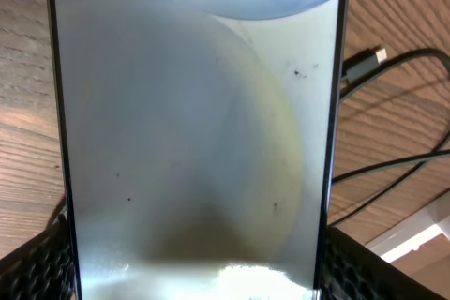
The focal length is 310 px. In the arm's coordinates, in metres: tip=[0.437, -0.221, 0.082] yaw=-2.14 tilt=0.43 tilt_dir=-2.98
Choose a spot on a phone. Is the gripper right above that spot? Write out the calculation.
Phone: at (197, 43)
Where the gripper would land: (198, 239)
Gap right in the picture ≈ 0.006 m
Gap up in the picture ≈ 0.054 m
Picture right, in the arm's axes = (cos(yaw), sin(yaw)) = (cos(-2.14), sin(-2.14)) = (-0.539, -0.842)
Picture up, in the arm's axes = (-sin(yaw), cos(yaw)) = (0.842, -0.539)
Move = gap right * picture right + gap up * picture up = 0.006 * (-0.539, -0.842) + 0.054 * (0.842, -0.539) = (0.042, -0.034) m
Goal = tip + move = (0.437, -0.221) + (0.042, -0.034) = (0.479, -0.255) m
Distance to move = sqrt(0.042^2 + (-0.034)^2) = 0.054 m
Lined up (within 0.02 m)? 0.054 >= 0.02, so no
